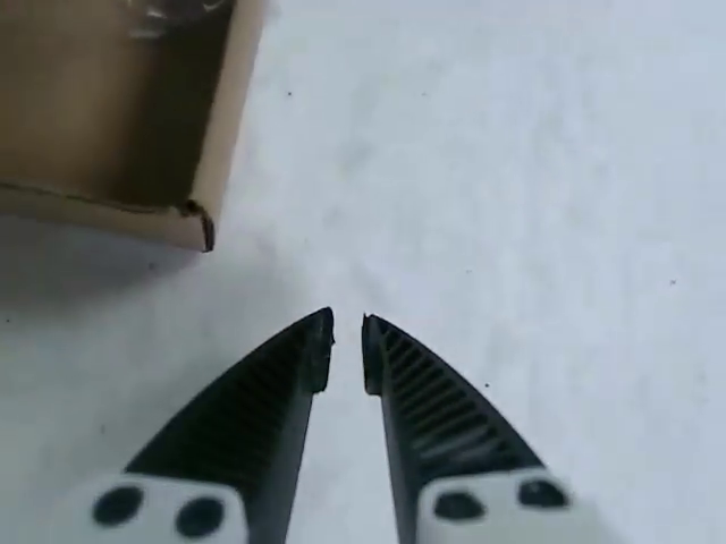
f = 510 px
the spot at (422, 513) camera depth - 7 centimeters
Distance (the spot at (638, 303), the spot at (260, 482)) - 16 centimeters
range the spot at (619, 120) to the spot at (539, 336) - 10 centimeters
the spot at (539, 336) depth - 18 centimeters
